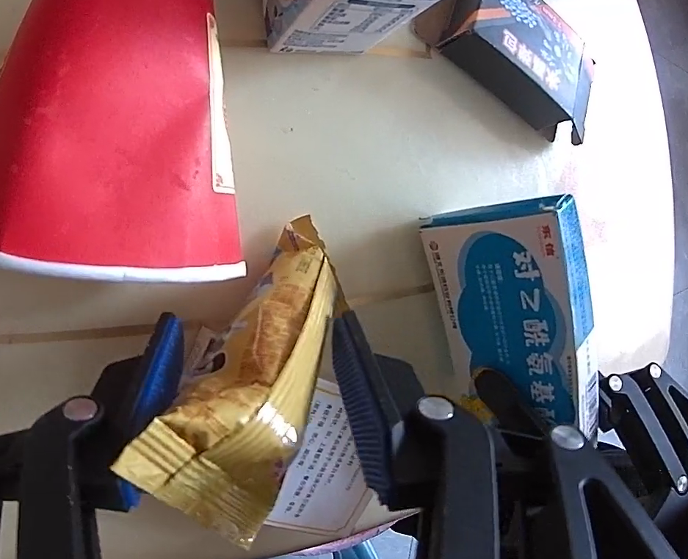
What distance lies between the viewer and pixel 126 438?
2.76 inches

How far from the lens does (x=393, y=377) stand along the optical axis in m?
0.097

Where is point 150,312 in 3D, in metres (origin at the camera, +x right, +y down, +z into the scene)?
(-0.065, 0.013, 0.144)

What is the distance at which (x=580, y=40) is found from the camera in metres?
0.186

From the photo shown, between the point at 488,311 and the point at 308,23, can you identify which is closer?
the point at 308,23

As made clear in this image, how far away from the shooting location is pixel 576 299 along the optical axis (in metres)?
0.137

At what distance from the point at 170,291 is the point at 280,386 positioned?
79 mm

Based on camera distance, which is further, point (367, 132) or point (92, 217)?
point (367, 132)

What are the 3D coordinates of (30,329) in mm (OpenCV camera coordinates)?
(-105, 21, 126)

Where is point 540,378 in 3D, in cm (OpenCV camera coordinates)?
(7.4, 3.8, 15.5)

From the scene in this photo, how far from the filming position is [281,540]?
0.179 meters

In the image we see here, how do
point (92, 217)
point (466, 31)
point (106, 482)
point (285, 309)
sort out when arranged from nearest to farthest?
point (106, 482)
point (92, 217)
point (285, 309)
point (466, 31)

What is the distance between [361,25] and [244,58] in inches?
1.80

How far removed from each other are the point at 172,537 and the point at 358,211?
0.508 feet

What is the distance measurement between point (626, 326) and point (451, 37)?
0.762 feet

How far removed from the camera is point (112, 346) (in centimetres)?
14.0

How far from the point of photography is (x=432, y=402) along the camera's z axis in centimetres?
8.6

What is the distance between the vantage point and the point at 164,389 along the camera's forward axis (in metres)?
0.089

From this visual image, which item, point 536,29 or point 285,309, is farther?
point 536,29

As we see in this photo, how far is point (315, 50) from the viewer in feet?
0.497

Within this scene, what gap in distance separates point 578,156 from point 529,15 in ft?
0.303

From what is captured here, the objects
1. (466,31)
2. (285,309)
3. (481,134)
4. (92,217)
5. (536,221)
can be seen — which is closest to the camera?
(92,217)

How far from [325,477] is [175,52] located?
146 millimetres
